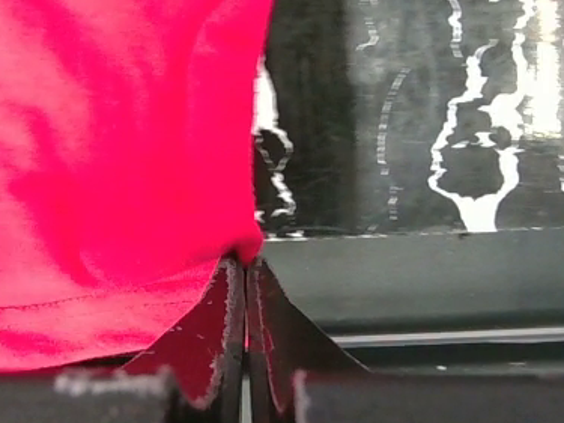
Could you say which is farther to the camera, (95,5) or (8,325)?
(8,325)

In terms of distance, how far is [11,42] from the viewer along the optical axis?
0.142 m

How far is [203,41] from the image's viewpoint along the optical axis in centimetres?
14.5

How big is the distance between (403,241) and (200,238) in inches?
2.52

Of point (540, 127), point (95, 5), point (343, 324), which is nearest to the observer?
point (95, 5)

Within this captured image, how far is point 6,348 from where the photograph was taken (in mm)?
166

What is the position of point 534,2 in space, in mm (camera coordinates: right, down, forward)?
(65, -54, 152)

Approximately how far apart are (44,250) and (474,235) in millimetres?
125

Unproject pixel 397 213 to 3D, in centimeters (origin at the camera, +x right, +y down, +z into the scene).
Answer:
(3.2, 0.0, 16.8)

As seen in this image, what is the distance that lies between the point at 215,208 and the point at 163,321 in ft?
0.121

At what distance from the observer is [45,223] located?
15.4 cm

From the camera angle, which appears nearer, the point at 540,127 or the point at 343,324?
the point at 540,127

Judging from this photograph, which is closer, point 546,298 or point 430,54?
point 430,54

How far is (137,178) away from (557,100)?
11.4 cm

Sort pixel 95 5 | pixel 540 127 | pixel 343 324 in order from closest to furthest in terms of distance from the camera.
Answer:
1. pixel 95 5
2. pixel 540 127
3. pixel 343 324

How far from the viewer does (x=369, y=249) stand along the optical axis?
18.2cm

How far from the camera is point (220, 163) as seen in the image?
0.495 ft

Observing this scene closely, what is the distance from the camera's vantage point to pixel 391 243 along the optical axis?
7.16 inches

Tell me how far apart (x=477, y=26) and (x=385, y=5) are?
0.025 meters

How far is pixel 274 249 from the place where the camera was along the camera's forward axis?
18.0 cm

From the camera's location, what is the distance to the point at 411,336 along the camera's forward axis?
0.191 meters

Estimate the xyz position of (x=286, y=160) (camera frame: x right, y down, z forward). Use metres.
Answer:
(0.001, -0.014, 0.163)
